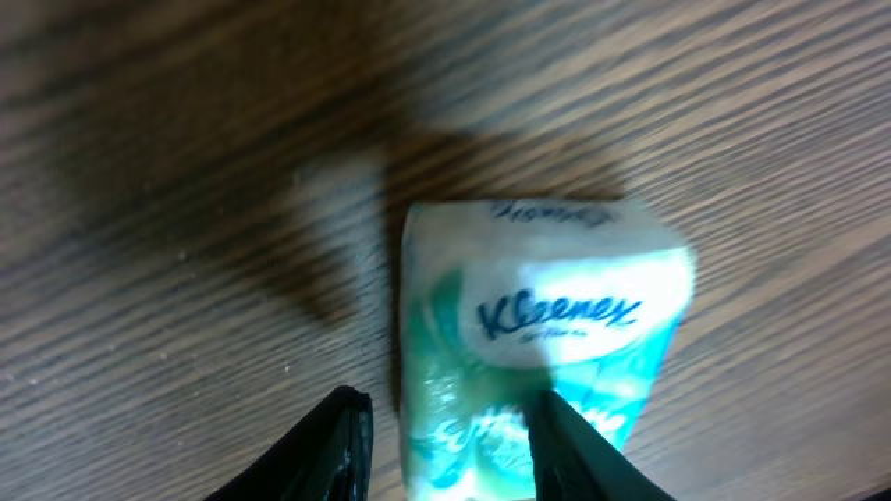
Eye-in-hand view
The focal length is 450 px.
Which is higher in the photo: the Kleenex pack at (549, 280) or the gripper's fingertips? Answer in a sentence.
The Kleenex pack at (549, 280) is higher in the photo.
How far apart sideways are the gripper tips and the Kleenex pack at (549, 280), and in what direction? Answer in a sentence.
The left/right gap between the gripper fingers and the Kleenex pack measures 18 mm to the right.
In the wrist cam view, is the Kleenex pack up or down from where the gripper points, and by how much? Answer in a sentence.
In the gripper frame, the vertical correction needed to align with the Kleenex pack is 34 mm up.
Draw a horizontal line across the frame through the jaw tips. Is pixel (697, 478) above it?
No.
